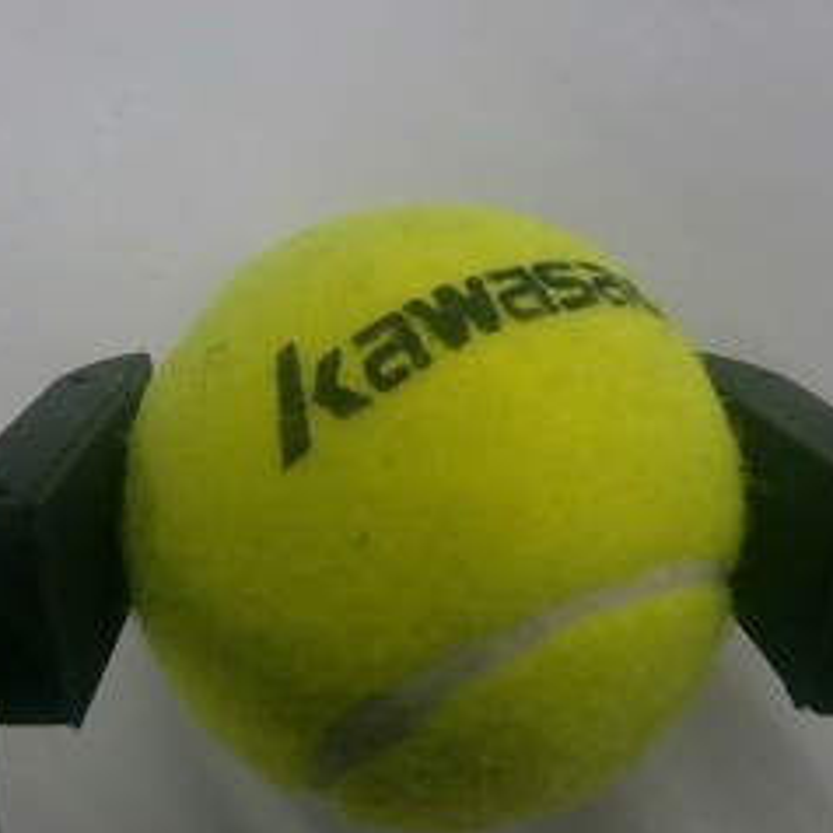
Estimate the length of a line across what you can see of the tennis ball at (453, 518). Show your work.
True span: about 6.2 cm
Edge pixels: (127, 518), (740, 518)
Span in pixels = 740 - 127 = 613 px
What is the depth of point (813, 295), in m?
0.124
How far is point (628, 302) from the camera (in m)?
0.074
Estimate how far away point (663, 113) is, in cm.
13.3
